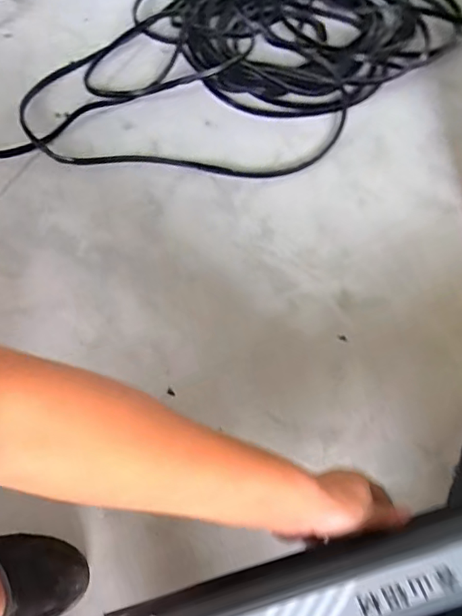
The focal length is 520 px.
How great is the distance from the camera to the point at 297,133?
86.9 centimetres

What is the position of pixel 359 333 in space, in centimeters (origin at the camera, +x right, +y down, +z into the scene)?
(15.2, 3.6, 65.4)

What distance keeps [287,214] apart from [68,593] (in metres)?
0.557

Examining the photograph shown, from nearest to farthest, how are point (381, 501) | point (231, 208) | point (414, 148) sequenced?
point (381, 501) < point (231, 208) < point (414, 148)

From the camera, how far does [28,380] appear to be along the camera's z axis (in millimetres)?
250

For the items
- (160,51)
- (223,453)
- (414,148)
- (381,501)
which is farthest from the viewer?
(160,51)

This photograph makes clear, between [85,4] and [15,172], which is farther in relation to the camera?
[85,4]

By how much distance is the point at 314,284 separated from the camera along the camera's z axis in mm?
698

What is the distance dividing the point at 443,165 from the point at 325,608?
0.679 m

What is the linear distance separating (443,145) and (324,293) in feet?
1.065

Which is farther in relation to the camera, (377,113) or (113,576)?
(377,113)

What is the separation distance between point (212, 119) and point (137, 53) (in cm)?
20.1

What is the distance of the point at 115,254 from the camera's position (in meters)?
0.705

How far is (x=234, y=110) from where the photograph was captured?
0.898 meters

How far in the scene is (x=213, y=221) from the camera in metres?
0.744

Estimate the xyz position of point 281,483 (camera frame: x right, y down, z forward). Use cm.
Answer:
(3.4, 11.9, 34.2)

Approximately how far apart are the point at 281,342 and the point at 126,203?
0.304 meters

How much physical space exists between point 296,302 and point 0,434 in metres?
0.487

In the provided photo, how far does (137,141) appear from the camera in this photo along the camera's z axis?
83.3cm

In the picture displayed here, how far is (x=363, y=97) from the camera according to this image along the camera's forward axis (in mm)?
911

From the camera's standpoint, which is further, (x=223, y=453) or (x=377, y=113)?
(x=377, y=113)

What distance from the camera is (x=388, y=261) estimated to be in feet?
2.352

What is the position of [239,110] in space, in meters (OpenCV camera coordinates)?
(0.007, -0.301, 0.897)
